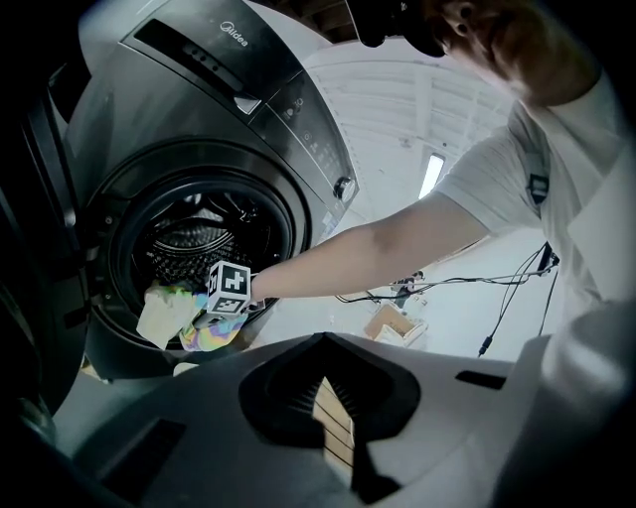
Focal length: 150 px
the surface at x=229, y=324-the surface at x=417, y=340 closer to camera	the surface at x=229, y=324
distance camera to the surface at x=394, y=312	2.19 meters
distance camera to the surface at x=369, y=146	2.47 meters
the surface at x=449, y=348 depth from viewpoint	1.16 meters
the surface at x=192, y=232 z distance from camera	0.52 meters
